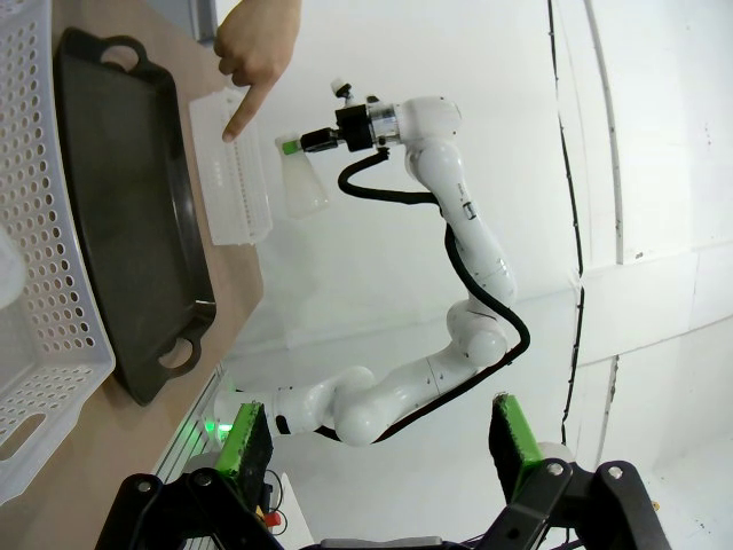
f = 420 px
The spot at pixel (x=685, y=215) vs the spot at pixel (x=611, y=438): is the first one farther from the camera? Yes or no?
Answer: no
Which is more close to camera, the spot at pixel (x=348, y=70) or the spot at pixel (x=281, y=340)?
Answer: the spot at pixel (x=348, y=70)
Between the spot at pixel (x=386, y=457) and the spot at pixel (x=653, y=237), which is at greater depth?
Answer: the spot at pixel (x=386, y=457)
Give an estimate of the distance between the spot at pixel (x=653, y=237) and the spot at pixel (x=685, y=215). No need to be exact.
Answer: 0.2 m
